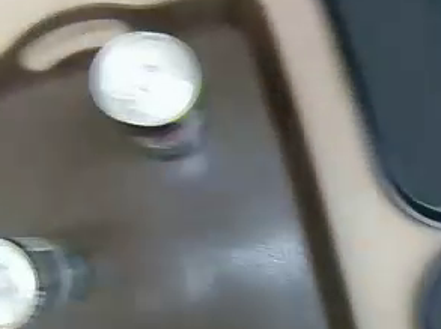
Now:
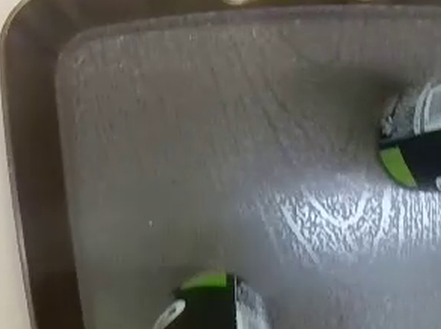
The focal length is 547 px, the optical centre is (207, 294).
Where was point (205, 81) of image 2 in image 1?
[31, 125]
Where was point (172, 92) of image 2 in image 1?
[13, 135]
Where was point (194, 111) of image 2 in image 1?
[27, 144]
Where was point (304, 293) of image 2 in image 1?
[111, 246]
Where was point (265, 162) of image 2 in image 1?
[73, 166]
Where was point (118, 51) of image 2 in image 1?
out of view
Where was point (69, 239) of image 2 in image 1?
out of view
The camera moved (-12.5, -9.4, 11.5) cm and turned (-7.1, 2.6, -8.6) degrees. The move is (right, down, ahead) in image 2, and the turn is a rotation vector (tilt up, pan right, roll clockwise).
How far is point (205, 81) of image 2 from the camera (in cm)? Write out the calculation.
In image 1: (31, 125)
Lens distortion: too large to triangulate
Depth by eye: about 24.7 cm
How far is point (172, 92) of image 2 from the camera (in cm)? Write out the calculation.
In image 1: (13, 135)
Lens distortion: too large to triangulate
Depth by eye: about 24.9 cm
